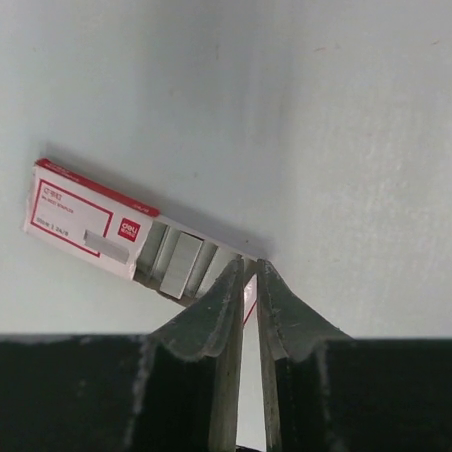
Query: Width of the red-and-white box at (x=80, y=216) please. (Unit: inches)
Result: roughly 1.6 inches
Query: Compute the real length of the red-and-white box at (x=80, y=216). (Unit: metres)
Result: roughly 0.064 metres
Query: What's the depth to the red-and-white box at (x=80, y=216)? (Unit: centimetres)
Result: roughly 19.7 centimetres
